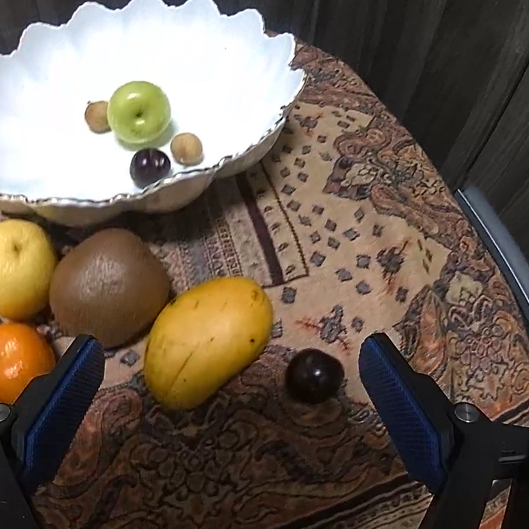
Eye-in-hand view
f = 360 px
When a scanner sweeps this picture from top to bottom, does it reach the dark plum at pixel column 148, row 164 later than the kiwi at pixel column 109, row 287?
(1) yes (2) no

(2)

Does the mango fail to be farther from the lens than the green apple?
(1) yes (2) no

(1)

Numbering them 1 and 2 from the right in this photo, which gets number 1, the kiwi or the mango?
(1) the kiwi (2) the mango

(2)

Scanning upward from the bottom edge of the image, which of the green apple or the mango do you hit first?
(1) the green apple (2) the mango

(2)

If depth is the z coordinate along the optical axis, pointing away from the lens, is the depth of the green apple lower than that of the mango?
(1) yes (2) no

(2)

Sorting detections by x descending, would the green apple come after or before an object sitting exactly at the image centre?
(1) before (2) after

(2)

